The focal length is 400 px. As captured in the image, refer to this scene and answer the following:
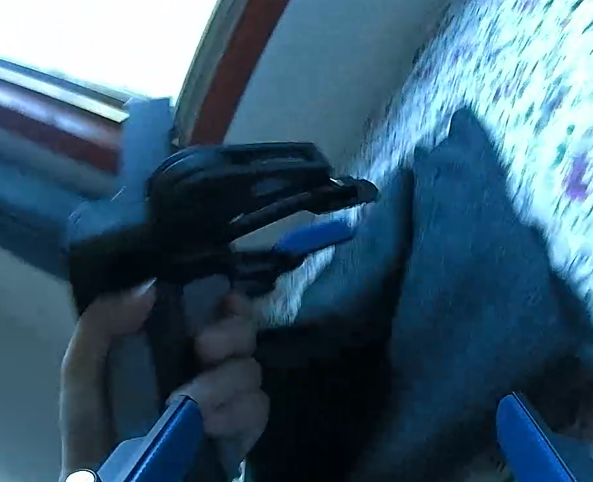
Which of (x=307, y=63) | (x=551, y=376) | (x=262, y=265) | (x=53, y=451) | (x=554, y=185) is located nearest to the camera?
(x=551, y=376)

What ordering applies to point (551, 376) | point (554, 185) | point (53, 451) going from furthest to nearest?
1. point (53, 451)
2. point (554, 185)
3. point (551, 376)

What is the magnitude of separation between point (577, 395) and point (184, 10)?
0.92 metres

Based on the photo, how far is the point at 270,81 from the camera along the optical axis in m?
0.66

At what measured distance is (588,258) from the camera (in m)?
0.12

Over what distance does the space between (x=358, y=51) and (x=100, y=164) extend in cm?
60.4

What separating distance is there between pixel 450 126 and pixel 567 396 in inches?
9.62

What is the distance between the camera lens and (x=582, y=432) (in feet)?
0.29

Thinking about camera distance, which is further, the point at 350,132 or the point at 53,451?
the point at 53,451

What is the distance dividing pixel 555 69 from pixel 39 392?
4.997 feet

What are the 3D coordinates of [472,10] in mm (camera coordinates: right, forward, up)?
(199, 400, 289)

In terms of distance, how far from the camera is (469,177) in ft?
0.72

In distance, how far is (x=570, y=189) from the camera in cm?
14.5

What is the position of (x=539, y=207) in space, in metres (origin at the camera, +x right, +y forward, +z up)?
(0.112, 0.164, 0.019)

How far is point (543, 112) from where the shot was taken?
0.19m

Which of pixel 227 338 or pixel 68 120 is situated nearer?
pixel 227 338

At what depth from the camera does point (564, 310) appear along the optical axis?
10.9 cm

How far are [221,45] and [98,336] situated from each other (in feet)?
2.12

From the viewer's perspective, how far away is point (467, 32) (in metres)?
0.38

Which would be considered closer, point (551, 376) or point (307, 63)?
point (551, 376)

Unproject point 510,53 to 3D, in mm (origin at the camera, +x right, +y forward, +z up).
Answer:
(161, 262, 154)

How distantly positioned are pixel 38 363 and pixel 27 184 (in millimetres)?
723

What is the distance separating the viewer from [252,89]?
0.68 m
